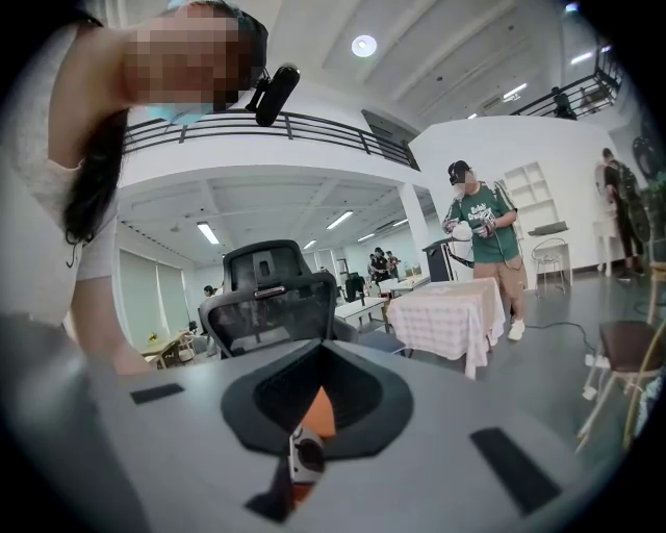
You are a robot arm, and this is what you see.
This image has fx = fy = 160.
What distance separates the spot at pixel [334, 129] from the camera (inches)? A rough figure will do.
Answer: 92 inches.
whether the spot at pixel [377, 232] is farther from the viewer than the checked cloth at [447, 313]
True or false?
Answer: True.
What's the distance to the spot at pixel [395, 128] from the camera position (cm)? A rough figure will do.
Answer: 329 centimeters.
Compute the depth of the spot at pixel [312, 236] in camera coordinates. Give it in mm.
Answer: 4402 millimeters.
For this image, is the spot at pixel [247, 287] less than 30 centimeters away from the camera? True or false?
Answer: False.
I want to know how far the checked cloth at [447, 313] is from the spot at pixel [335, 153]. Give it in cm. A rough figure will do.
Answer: 237 centimeters.
